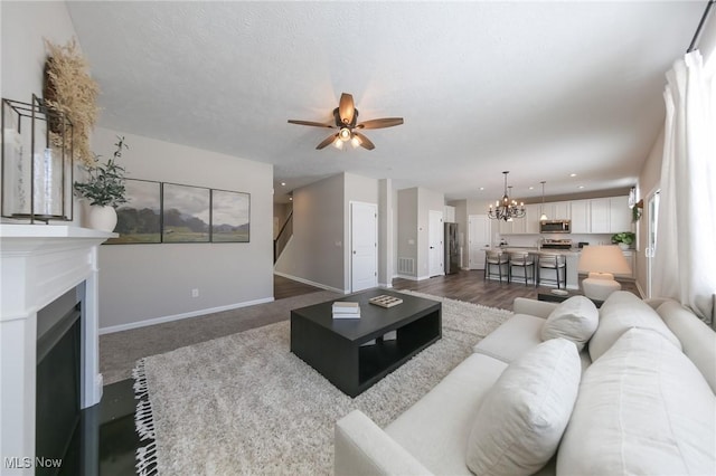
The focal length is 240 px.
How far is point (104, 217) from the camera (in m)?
1.710
